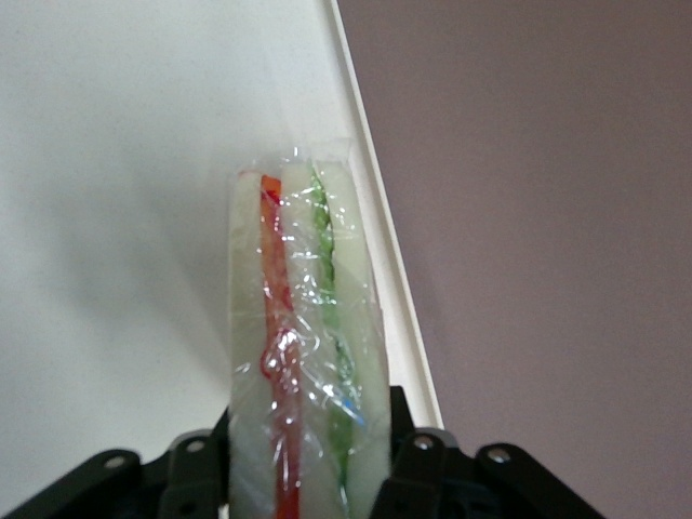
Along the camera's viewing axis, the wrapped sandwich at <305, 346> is 5in out.
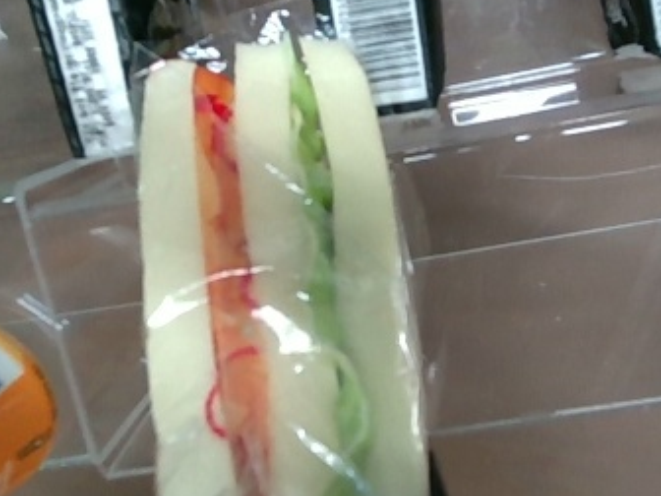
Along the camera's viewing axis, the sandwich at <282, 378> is 5in out.
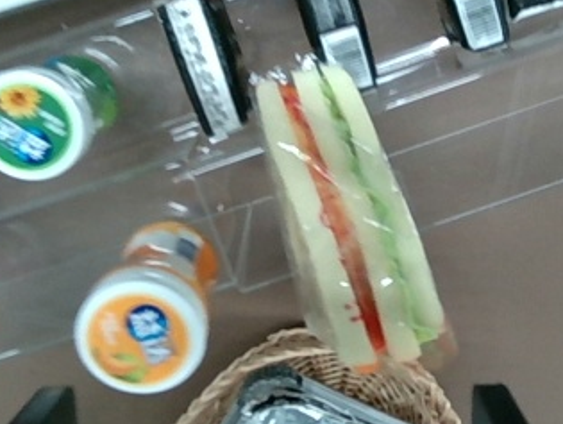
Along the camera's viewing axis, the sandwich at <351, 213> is 12in out.
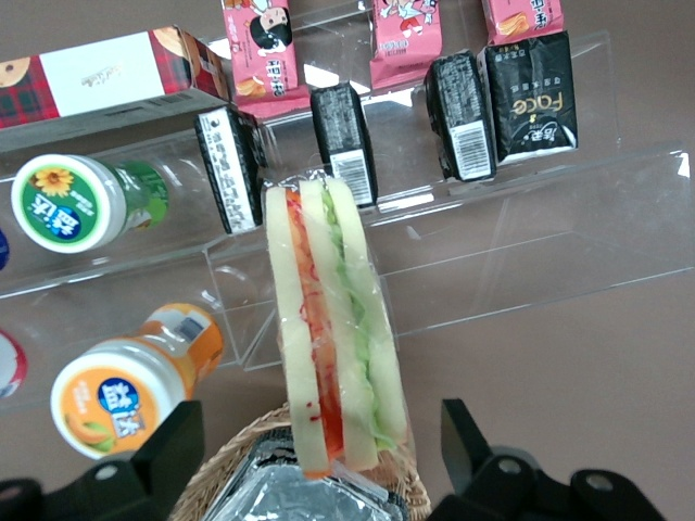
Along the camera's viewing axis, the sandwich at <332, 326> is 7in out.
